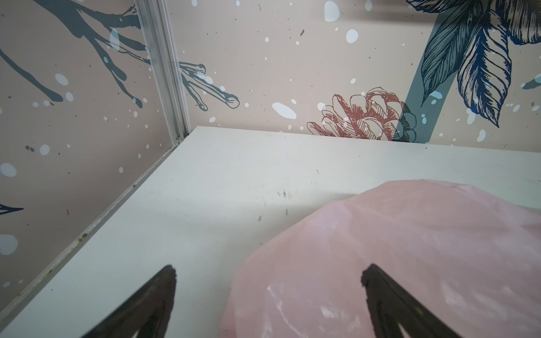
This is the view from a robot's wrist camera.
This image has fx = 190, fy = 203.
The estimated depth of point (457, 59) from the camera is 39.3 centimeters.
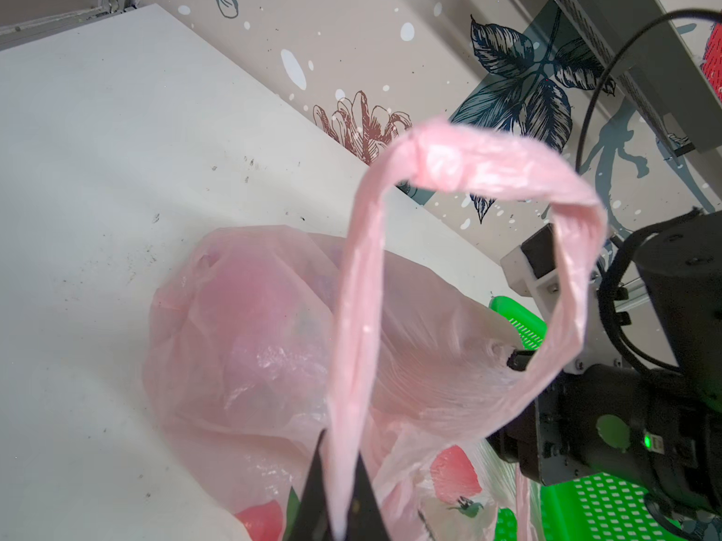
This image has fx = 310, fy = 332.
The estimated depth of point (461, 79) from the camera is 56.5 centimeters.
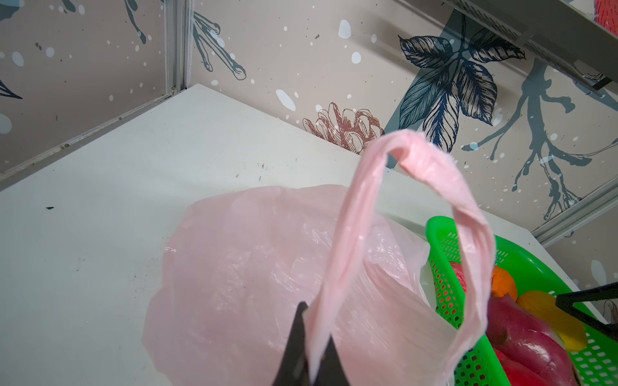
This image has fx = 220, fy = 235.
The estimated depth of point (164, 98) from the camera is 53.9 centimeters.
